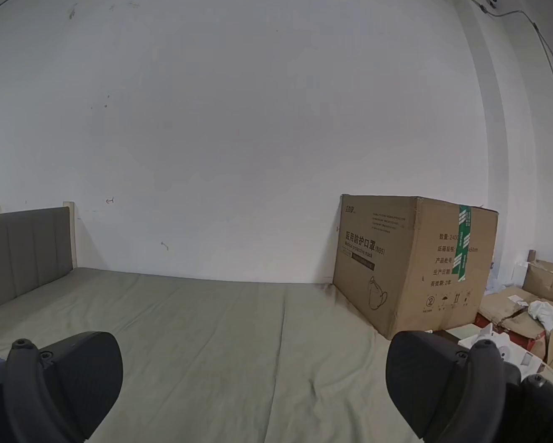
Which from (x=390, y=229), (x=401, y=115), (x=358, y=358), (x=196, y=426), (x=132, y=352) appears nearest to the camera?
(x=196, y=426)

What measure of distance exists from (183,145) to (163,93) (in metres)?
0.322

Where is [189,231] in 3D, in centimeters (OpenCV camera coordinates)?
(-43.7, 4.8, 114.0)

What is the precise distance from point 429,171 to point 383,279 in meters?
0.945

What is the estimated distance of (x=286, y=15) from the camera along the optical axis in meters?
1.092

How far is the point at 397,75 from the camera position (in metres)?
1.226

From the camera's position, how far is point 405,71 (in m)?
1.229

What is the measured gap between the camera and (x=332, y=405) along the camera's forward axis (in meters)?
0.419

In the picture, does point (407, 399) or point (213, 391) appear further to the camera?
point (213, 391)

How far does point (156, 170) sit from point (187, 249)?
0.434 meters

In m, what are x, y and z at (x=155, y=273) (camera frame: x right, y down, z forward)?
(-0.634, 0.279, 1.129)

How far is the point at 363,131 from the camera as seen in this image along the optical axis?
4.045ft

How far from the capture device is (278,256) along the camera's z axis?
122.8cm

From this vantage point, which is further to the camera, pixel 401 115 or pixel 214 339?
pixel 401 115

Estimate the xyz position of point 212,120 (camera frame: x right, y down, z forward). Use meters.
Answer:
(-0.317, -0.512, 1.101)

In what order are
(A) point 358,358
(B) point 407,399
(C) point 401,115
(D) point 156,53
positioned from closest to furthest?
(B) point 407,399 < (A) point 358,358 < (D) point 156,53 < (C) point 401,115

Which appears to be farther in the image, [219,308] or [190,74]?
[190,74]

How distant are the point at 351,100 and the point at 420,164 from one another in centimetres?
59.2

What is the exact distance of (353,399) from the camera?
437 mm

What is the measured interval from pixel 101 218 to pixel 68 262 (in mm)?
326

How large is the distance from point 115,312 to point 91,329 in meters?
0.139

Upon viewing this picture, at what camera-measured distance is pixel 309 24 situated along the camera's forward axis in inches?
44.01

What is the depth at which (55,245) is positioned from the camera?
2.722 feet
